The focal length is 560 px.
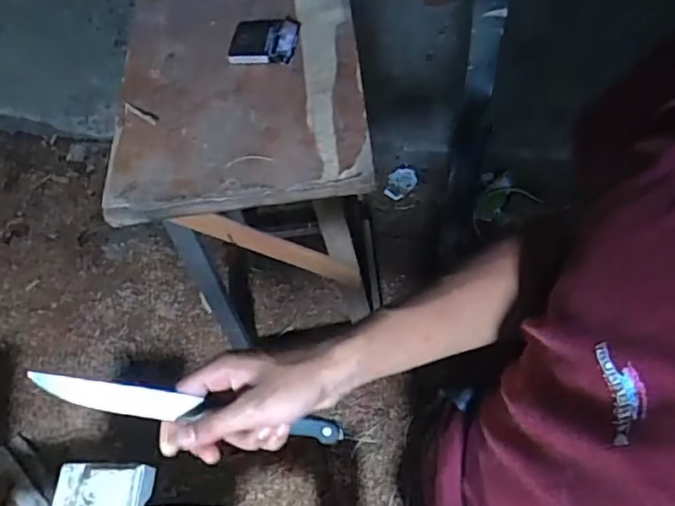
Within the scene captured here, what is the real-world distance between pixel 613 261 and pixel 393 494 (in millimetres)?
1261

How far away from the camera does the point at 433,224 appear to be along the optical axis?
1.742 meters

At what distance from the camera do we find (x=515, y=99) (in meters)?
2.031

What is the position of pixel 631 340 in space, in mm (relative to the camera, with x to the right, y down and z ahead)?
(130, 39, 242)

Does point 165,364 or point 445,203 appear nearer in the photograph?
point 165,364

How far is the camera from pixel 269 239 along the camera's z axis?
102.8cm

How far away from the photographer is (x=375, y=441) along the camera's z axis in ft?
4.671

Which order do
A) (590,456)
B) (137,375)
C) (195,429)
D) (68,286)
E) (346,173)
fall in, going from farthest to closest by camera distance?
1. (68,286)
2. (137,375)
3. (346,173)
4. (195,429)
5. (590,456)

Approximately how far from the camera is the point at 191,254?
104.0 centimetres

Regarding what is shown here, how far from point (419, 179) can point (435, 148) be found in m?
0.116

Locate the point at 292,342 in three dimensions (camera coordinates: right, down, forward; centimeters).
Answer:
(-12.7, 25.7, 161.8)

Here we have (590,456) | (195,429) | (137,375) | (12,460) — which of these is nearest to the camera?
(590,456)

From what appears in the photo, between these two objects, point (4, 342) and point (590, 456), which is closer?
point (590, 456)

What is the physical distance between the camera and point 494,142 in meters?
1.861

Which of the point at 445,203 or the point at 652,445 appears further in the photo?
the point at 445,203

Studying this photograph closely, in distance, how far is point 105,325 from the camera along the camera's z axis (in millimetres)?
1704

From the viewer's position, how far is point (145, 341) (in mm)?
1669

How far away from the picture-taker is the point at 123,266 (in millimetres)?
1810

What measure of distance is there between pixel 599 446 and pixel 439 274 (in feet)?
4.705

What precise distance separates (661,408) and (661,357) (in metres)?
0.021

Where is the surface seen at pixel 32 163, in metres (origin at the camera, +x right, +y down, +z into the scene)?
(-1.120, -0.331, 2.140)

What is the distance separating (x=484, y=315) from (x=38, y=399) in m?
1.506

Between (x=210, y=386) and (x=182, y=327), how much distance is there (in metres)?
1.309
